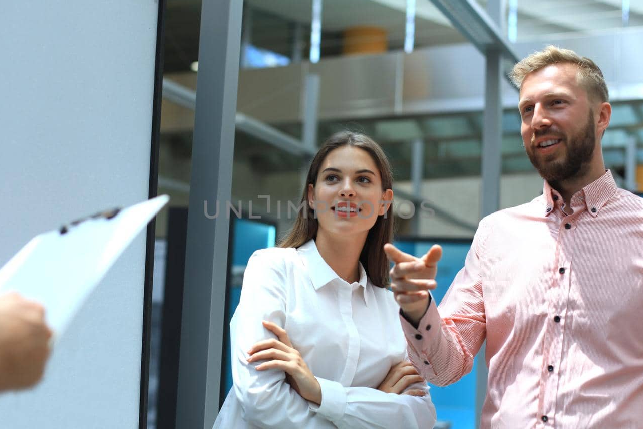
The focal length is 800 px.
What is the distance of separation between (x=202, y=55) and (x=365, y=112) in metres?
7.07

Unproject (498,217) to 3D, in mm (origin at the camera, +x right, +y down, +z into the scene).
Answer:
(451, 8, 2042)

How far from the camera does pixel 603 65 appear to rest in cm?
766

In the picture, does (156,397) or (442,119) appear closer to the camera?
(156,397)

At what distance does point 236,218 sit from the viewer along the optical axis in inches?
163

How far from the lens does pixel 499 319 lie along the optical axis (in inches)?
74.4

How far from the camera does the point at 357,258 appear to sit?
6.68 feet

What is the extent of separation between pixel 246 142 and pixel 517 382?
29.0 feet

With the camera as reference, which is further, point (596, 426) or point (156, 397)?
point (156, 397)

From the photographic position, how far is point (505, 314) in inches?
74.0

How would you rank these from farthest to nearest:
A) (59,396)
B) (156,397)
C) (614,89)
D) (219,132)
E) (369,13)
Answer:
(369,13) > (614,89) > (156,397) > (219,132) > (59,396)

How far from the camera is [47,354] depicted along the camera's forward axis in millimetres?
803

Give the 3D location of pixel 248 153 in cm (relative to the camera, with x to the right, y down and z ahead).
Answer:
(-102, -85, 1106)

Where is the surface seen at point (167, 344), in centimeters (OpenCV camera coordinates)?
(-86, 72, 443)

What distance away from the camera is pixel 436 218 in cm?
1141

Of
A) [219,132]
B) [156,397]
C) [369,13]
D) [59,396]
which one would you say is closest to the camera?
[59,396]

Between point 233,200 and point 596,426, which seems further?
point 233,200

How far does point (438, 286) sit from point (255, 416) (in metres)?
3.43

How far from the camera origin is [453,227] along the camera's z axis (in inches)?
497

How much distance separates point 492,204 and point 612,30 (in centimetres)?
459

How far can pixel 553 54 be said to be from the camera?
1925 mm

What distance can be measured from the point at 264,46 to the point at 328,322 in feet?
26.2

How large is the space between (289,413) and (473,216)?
444 inches
